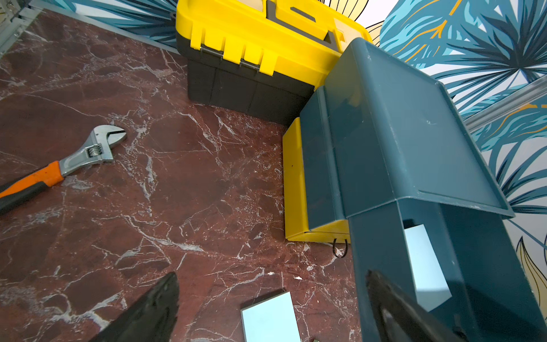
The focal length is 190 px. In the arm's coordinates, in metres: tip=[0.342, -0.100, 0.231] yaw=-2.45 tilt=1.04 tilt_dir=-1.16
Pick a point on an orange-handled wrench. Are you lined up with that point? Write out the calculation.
Orange-handled wrench: pixel (107, 136)
Spot straight below the gripper: (206, 282)
Error right in the image ≈ -0.171 m
Error up in the image ≈ 0.177 m
Image right, in the arm's axes = (cos(yaw), sin(yaw)) = (cos(-2.45), sin(-2.45)) = (-0.770, -0.638)
Image up, in the arm's axes = (-sin(yaw), cos(yaw)) = (0.638, -0.770)
Move = error right × image right + error up × image up = -0.171 × (-0.770, -0.638) + 0.177 × (0.638, -0.770) = (0.245, -0.027) m
Target = tip + move = (0.342, -0.100) + (0.245, -0.027) = (0.587, -0.127) m
Distance to move = √(0.245² + (-0.027)²) = 0.246 m
Lined up (within 0.02 m)? 0.246 ≥ 0.02, so no
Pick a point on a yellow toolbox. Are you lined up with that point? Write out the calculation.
Yellow toolbox: pixel (263, 50)
Spot straight below the gripper: (206, 282)
Error right in the image ≈ 0.011 m
Error up in the image ≈ 0.274 m
Image right, in the arm's axes = (cos(yaw), sin(yaw)) = (cos(-2.45), sin(-2.45)) = (-0.770, -0.638)
Image up, in the arm's axes = (-sin(yaw), cos(yaw)) = (0.638, -0.770)
Move = error right × image right + error up × image up = 0.011 × (-0.770, -0.638) + 0.274 × (0.638, -0.770) = (0.166, -0.218) m
Target = tip + move = (0.342, -0.100) + (0.166, -0.218) = (0.508, -0.318) m
Distance to move = √(0.166² + (-0.218)²) = 0.274 m
Lined up (within 0.02 m)? 0.274 ≥ 0.02, so no
